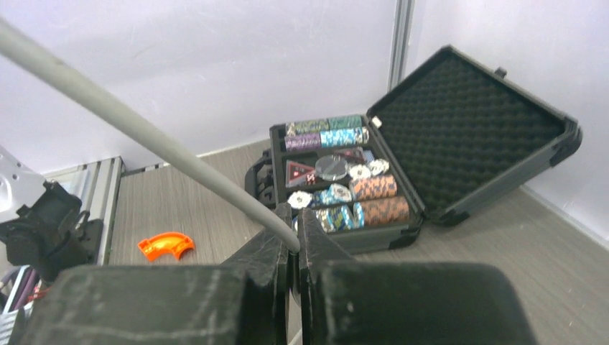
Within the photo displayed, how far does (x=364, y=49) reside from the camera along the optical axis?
0.773m

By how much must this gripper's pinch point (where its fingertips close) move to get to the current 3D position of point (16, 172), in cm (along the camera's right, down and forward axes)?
(-33.8, -2.2, 21.9)

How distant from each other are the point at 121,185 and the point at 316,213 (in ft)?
1.446

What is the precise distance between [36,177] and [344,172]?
17.16 inches

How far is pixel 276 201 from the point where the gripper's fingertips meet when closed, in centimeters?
35.0

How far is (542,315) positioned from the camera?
380 mm

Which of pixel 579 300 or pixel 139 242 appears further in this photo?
pixel 139 242

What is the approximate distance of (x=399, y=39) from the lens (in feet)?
2.531

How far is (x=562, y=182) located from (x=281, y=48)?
0.597 meters

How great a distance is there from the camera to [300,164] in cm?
56.9

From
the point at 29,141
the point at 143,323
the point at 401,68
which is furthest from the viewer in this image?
the point at 401,68

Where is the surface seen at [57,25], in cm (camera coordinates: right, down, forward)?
(-43.1, -26.7, 54.3)

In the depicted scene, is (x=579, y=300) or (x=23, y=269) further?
(x=23, y=269)

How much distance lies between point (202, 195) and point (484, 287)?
607 mm

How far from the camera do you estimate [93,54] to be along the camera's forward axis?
586 mm

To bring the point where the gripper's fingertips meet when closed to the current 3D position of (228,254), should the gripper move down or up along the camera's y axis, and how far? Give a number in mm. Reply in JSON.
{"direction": "down", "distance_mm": 104}

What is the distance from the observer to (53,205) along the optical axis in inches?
15.97

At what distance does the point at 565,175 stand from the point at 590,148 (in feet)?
0.192

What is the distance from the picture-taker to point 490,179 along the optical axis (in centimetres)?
42.8

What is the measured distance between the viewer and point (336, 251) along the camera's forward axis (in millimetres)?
90

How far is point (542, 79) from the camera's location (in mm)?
499

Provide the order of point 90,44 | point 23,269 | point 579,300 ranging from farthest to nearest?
point 90,44
point 23,269
point 579,300

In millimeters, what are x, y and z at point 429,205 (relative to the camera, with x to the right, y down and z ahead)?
(194, 44, 466)

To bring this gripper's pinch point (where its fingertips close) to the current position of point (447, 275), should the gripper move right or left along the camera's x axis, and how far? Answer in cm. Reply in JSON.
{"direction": "right", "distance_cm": 1.9}

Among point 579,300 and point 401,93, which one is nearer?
point 579,300

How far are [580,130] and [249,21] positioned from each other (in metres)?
0.588

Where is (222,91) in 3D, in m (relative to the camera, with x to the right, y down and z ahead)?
(-0.181, -0.195, 0.714)
